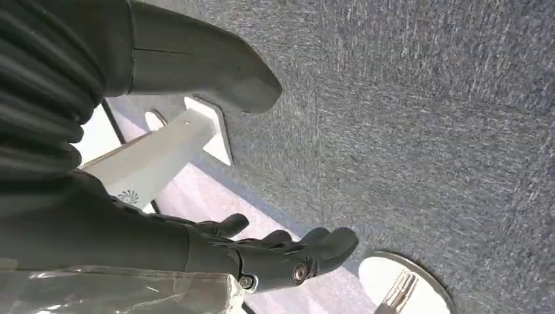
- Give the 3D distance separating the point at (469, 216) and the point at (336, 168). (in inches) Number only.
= 14.7
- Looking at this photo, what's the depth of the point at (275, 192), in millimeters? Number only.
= 1254
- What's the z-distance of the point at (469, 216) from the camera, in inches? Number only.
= 26.4
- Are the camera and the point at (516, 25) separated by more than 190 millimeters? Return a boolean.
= true
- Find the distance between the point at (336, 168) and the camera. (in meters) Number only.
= 0.905
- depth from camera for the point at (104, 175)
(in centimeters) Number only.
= 106.4
